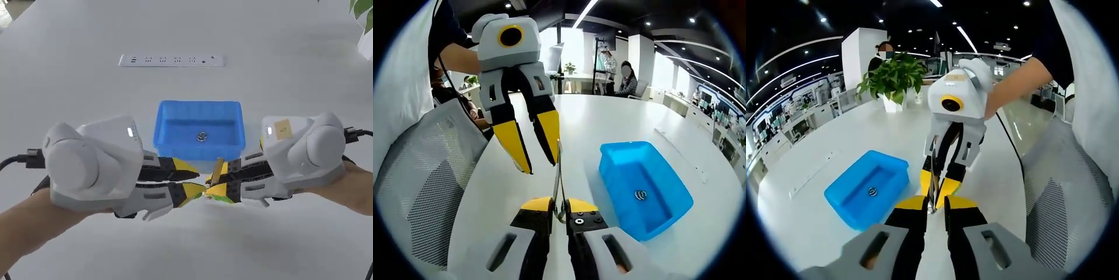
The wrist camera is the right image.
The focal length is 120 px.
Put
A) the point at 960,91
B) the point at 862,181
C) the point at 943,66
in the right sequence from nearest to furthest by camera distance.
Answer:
the point at 960,91, the point at 862,181, the point at 943,66

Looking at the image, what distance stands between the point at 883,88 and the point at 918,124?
0.249 metres

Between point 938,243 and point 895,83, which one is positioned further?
point 895,83

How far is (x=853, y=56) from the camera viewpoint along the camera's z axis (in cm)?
207.4

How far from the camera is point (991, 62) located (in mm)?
4508

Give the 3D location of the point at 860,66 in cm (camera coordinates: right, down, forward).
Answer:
(-181.3, -180.7, 218.8)

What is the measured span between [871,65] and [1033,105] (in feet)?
17.892

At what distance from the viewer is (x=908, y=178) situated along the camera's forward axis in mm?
250

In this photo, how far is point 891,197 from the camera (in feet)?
0.658

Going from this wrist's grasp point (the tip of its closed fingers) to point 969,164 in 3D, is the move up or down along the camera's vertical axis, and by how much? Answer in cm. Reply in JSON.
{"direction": "up", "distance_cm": 2.7}

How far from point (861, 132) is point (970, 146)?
0.503 metres

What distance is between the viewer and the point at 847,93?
72.73 inches

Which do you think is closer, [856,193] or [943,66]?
[856,193]

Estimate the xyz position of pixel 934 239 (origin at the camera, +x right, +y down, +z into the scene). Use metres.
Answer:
(-0.001, 0.157, 0.147)

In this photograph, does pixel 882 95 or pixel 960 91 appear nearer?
pixel 960 91

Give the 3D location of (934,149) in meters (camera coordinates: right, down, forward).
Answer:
(-0.001, 0.013, 0.176)

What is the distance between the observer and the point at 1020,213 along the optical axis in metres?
0.161

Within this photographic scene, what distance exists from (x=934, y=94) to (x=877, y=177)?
23.6cm

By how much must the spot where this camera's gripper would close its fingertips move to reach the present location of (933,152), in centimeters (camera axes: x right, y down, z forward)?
(-0.6, -4.1, 5.7)

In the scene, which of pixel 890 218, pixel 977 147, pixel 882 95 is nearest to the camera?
pixel 890 218

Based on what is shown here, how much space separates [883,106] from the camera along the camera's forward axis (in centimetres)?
81.5

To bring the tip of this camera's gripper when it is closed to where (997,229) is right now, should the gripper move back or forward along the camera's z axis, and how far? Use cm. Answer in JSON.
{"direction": "back", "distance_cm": 6.8}

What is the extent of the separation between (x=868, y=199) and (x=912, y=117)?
0.445m

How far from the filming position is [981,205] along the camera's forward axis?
19.6 cm

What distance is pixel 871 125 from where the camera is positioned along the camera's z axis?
1.784 feet

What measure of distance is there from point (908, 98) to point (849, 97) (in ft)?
6.102

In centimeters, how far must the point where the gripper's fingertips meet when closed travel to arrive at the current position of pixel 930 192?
3.7
